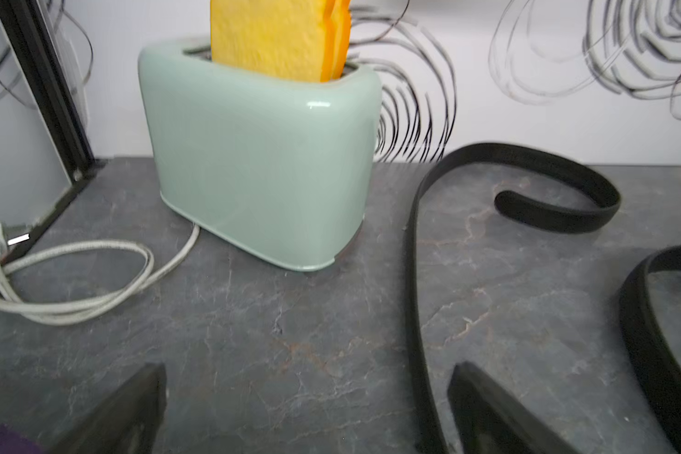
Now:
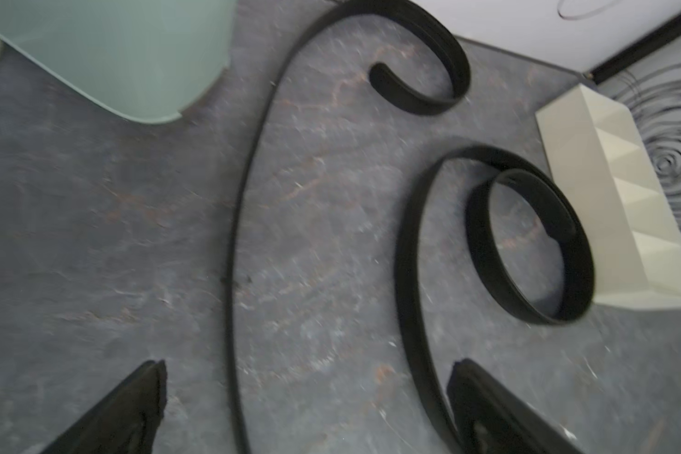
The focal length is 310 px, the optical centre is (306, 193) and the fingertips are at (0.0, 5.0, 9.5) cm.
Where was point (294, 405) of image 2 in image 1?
out of view
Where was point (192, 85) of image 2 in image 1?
[343, 233]
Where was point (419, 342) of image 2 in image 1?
out of view
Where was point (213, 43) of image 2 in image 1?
[356, 197]
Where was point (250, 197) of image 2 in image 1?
[423, 336]
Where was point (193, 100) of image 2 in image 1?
[344, 246]
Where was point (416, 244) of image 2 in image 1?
out of view
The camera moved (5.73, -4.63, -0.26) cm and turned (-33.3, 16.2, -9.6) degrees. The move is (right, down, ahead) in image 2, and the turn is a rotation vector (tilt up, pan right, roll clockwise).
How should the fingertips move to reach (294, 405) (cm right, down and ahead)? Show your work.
In image 1: out of view, so can't triangulate
Estimated depth ≈ 24.2 cm
Right of the camera ≈ -0.9 cm
Down from the camera ≈ 15.5 cm
Offset = (right, down, depth) − fingertips = (-0.9, 15.5, 24.2) − (0.0, 5.0, 9.5) = (-0.9, 10.5, 14.7) cm
If I closed now, would that point be between the fingertips? no
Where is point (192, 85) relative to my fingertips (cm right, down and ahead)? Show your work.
In image 1: (343, 233)
Lens distortion: small
Corrected for the turn = (343, 233) rotated by (33.3, -16.2, 9.6) degrees = (261, 40)
Disparity in x = 261 − 192 = 69 px
Pixels from centre = 261 − 306 = -45 px
Depth = (focal length × move right − pixels from centre × move ahead) / disparity = (310 × 5.73 − (-45) × (-0.26)) / 69 = (1776.3 − 11.7) / 69 = 1764.6 / 69 = 25.6 cm
Right of the camera ≈ -9.4 cm
Down from the camera ≈ -8.4 cm
Offset = (right, down, depth) − fingertips = (-9.4, -8.4, 25.6) − (0.0, 5.0, 9.5) = (-9.4, -13.4, 16.1) cm
If I closed now, would that point be between the fingertips? no
